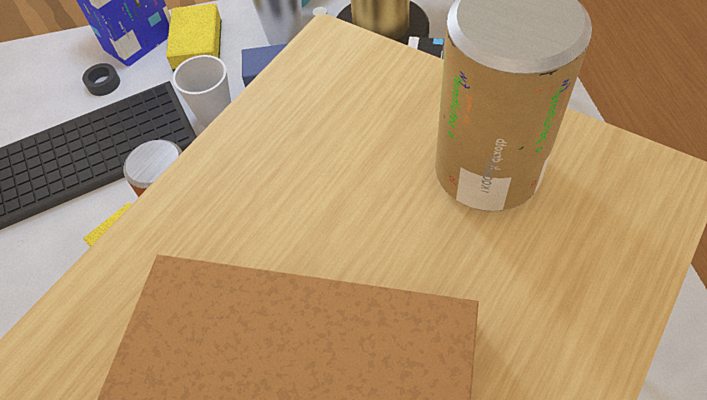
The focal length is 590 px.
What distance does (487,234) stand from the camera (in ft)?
1.152

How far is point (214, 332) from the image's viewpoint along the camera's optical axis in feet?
0.987

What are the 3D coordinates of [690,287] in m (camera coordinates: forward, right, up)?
(0.655, 0.372, -0.097)

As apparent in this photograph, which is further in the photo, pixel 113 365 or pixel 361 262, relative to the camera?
pixel 361 262

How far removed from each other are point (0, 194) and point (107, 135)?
0.500ft

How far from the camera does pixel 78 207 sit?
769mm

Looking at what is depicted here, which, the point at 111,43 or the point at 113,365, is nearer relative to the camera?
the point at 113,365

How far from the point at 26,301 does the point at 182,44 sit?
41.3 cm

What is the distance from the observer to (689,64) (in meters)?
1.894

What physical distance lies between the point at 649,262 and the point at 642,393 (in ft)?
1.088

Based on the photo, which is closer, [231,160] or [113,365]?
[113,365]

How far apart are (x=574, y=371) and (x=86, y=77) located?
809 millimetres

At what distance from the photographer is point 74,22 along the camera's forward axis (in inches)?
49.42

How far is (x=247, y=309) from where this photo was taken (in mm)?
306

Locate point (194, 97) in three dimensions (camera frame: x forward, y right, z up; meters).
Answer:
(0.762, -0.204, 0.132)

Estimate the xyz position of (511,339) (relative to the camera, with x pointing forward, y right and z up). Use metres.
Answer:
(0.315, 0.084, -0.074)

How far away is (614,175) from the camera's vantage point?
36.8 cm

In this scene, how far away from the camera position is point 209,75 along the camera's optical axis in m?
0.816

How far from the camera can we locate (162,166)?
25.27 inches

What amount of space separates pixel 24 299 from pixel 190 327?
50.5 cm

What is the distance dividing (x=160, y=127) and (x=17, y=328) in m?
0.511

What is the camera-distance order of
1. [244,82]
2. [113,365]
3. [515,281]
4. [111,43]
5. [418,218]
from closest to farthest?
[113,365], [515,281], [418,218], [244,82], [111,43]

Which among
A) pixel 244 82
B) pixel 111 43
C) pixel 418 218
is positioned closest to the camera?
pixel 418 218
